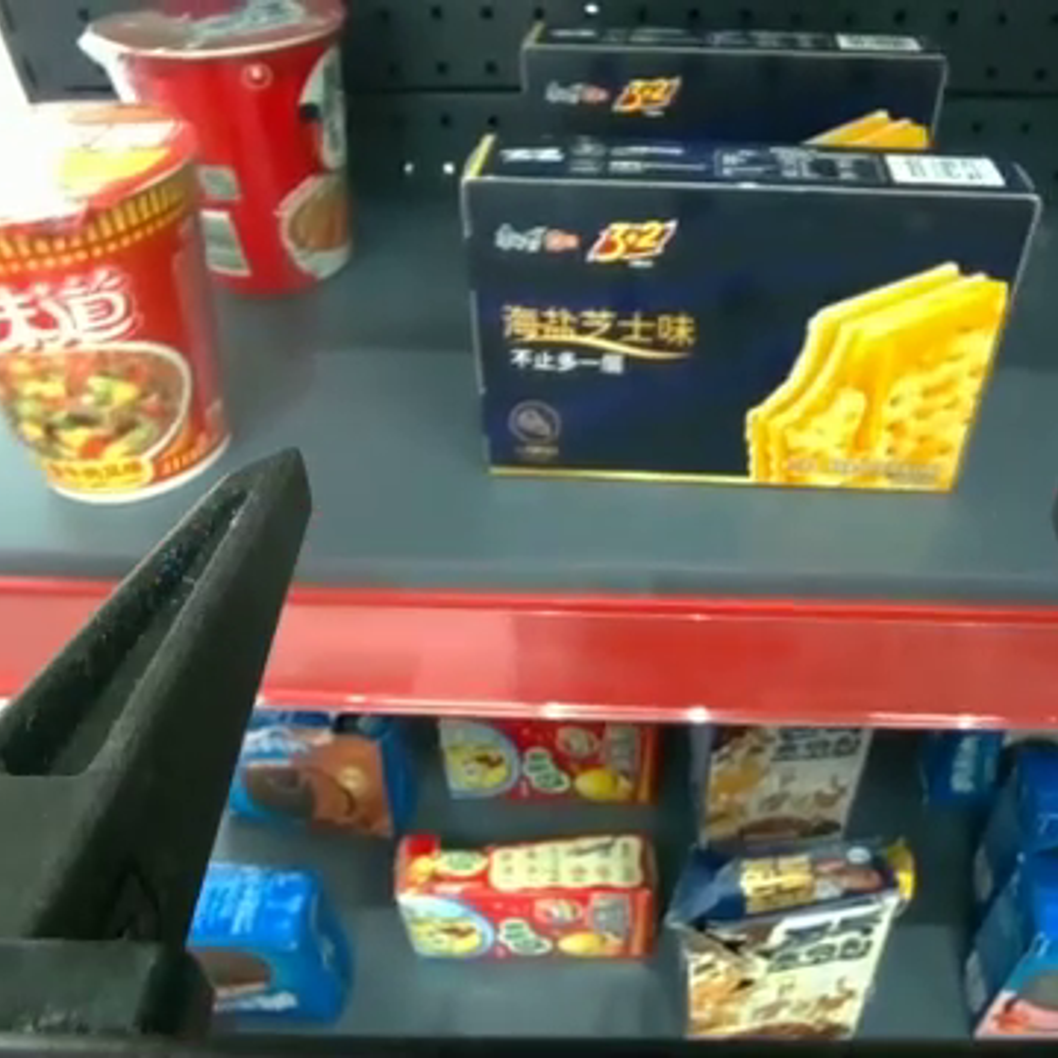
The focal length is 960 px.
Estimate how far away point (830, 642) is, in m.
0.264
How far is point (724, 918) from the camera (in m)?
0.443
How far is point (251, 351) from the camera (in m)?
0.363
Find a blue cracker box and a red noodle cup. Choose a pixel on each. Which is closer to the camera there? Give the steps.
Blue cracker box: pixel (739, 298), depth ≈ 25.9 cm
Red noodle cup: pixel (48, 233), depth ≈ 23.4 cm
Compare the depths: 23.4 < 25.9
Answer: red noodle cup
